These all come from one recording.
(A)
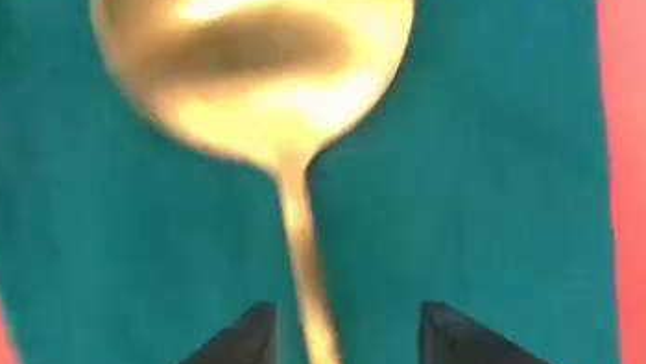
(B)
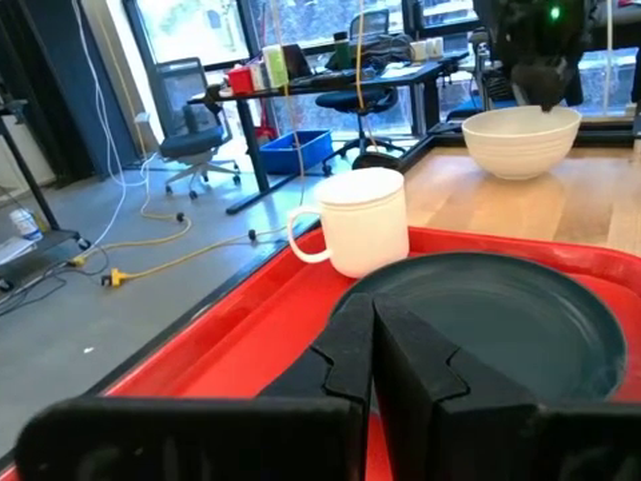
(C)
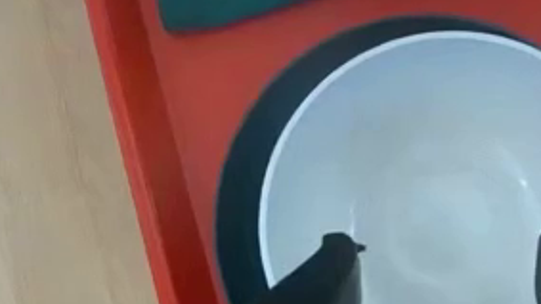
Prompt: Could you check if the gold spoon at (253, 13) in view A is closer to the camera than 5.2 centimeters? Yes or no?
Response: No.

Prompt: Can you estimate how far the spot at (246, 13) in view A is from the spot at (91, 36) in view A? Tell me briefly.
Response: Estimated: 3.1 centimeters.

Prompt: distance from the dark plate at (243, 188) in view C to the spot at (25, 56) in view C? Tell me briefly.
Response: Straight line: 16.0 centimeters.

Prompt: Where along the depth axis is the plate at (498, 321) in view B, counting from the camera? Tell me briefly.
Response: 32.8 centimeters or so.

